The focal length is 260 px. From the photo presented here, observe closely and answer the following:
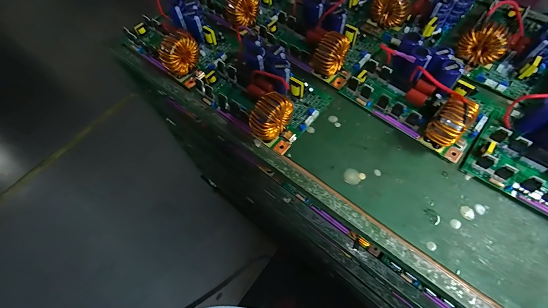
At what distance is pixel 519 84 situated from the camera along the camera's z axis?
16.01 inches

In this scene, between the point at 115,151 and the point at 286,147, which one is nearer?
the point at 286,147

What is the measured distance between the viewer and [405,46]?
16.16 inches

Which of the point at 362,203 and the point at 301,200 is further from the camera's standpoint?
the point at 301,200

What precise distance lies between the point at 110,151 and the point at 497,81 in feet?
4.99

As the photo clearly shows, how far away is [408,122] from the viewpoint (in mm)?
378

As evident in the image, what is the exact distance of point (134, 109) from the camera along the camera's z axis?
1340 mm

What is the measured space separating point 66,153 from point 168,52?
4.087 feet

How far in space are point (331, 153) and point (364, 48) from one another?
228mm

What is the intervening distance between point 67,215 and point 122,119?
520mm

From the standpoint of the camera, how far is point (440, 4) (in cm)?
42.9

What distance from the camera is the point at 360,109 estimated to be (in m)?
0.41

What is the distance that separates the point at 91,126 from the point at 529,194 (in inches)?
65.07

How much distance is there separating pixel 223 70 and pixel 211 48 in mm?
82

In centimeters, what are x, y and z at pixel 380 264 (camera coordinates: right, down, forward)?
(16.8, 17.4, 40.5)

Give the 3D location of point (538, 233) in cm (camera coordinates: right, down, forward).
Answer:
(32.2, 9.7, 31.3)

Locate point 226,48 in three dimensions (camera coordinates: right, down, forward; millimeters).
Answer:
(-91, -200, 487)

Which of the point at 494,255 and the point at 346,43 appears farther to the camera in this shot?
the point at 346,43

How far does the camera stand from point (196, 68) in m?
0.46

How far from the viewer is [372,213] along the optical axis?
1.094 feet

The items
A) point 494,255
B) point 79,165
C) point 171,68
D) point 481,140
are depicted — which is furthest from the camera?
point 79,165

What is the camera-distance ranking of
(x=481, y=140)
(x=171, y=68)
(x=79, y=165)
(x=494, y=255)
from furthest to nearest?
(x=79, y=165) → (x=171, y=68) → (x=481, y=140) → (x=494, y=255)

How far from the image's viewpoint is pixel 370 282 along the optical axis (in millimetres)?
500
